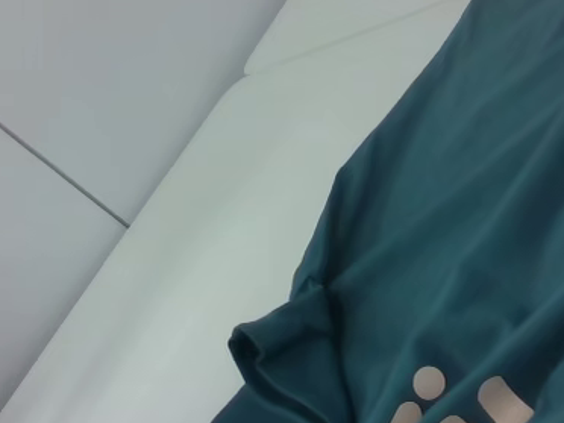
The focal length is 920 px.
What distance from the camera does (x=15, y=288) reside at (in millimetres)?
843

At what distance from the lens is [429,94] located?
531 millimetres

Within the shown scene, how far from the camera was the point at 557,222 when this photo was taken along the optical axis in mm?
377

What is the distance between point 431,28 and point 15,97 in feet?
1.338

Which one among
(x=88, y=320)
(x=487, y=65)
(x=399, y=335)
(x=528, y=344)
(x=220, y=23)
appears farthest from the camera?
(x=220, y=23)

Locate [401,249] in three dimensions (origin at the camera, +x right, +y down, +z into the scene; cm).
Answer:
(5.7, 1.8, 44.7)

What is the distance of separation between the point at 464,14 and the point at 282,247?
178mm

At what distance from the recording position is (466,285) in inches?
14.85

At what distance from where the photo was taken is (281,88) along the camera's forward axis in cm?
79.2

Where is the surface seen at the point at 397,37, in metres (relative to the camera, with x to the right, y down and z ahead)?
(0.081, -0.123, 0.663)

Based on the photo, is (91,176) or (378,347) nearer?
(378,347)

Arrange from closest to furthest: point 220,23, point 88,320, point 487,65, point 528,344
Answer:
point 528,344
point 487,65
point 88,320
point 220,23

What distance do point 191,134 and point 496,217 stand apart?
0.570 m

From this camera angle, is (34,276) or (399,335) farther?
(34,276)

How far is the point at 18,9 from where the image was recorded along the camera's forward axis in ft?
2.777

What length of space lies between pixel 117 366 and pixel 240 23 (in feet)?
1.401

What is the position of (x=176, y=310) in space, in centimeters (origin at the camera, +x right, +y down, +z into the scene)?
(-7.5, 7.0, 65.0)

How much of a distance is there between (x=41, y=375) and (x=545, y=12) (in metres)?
0.520

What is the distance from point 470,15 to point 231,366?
250 millimetres

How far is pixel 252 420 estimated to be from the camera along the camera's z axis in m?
0.438

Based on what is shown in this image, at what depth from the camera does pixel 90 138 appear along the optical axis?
878 millimetres

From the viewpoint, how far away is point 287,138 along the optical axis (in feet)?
2.300

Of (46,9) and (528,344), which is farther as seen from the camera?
(46,9)
